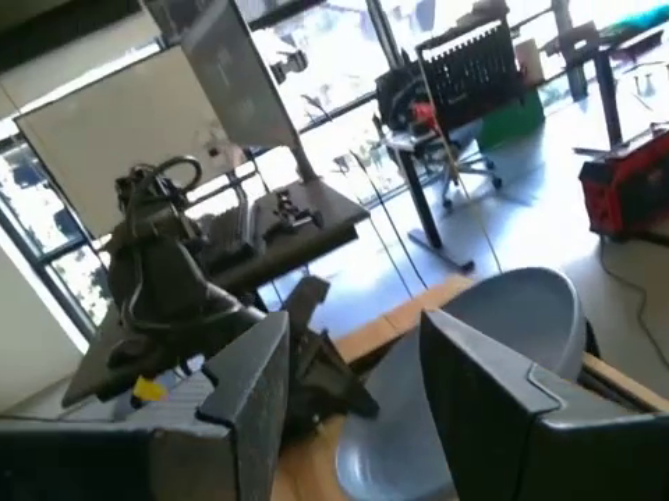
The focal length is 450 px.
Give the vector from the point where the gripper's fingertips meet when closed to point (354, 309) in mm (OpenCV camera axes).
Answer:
(111, 335, 2598)

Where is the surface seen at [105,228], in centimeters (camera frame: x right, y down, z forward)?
(-154.3, -14.5, 295.3)

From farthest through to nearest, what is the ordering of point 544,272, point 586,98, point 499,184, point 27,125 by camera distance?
point 586,98 → point 499,184 → point 27,125 → point 544,272

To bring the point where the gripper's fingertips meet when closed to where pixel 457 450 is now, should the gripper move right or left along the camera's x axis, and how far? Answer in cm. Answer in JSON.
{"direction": "right", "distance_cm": 1.7}

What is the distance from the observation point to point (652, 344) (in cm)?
165.0

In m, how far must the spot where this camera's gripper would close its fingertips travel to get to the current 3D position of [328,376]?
0.272

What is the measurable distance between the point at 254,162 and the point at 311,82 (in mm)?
749

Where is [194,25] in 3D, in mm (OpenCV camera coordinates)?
(-346, -555, 1093)

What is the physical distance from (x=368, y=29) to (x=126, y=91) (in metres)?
1.810

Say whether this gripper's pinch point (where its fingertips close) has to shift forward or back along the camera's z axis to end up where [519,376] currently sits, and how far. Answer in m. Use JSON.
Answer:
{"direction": "back", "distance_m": 0.038}

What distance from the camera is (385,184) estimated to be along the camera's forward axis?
3758mm

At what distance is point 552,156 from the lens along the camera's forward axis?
3.450 m

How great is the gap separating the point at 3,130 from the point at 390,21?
2832 millimetres

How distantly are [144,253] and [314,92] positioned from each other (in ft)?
10.898

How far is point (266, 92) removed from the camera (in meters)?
0.898

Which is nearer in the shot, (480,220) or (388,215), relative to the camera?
(480,220)

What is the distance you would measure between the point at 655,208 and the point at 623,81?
2267 millimetres

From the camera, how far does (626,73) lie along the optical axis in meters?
4.029

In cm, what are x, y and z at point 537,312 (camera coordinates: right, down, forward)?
(13.7, 4.2, 31.3)

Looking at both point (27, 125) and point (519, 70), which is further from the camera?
point (27, 125)

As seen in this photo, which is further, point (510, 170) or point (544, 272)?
point (510, 170)

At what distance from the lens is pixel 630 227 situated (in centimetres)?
220.1

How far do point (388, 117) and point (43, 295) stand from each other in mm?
2821

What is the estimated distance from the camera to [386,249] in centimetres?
322.0

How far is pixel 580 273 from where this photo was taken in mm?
2148

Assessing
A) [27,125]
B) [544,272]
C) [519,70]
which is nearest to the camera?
[544,272]

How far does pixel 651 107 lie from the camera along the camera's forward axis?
11.427ft
